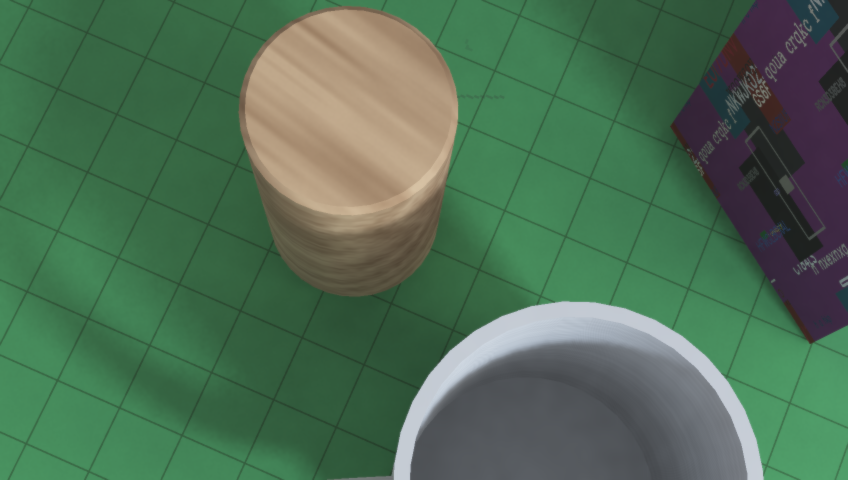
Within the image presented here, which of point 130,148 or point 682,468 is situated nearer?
point 682,468

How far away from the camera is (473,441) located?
1.168 ft

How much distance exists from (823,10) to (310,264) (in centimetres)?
13.2

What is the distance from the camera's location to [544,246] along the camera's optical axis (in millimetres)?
372

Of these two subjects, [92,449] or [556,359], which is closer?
[556,359]

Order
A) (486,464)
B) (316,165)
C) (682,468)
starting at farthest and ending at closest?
(486,464) → (682,468) → (316,165)

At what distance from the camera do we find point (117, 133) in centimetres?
37.5

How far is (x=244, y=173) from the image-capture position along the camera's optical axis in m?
0.37

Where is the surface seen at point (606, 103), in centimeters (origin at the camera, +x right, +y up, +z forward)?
(4.9, 3.7, 38.1)

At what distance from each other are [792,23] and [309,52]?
3.82 inches

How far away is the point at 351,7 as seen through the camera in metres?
0.29

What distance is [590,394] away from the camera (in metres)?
0.36

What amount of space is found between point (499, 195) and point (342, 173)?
0.328 feet

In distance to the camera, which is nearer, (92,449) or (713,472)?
(713,472)

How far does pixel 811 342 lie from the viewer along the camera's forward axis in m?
0.37

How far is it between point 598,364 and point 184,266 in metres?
0.11

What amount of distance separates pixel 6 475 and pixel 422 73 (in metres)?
0.15

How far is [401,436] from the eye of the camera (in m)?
0.27

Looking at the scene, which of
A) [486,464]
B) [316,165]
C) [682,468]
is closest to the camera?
[316,165]

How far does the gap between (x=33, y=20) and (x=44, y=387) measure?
99mm

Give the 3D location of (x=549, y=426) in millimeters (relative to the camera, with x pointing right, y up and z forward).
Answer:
(32, -47, 357)

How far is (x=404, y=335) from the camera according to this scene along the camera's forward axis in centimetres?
36.5

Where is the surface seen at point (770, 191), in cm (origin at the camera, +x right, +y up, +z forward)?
(8.3, 1.2, 34.0)
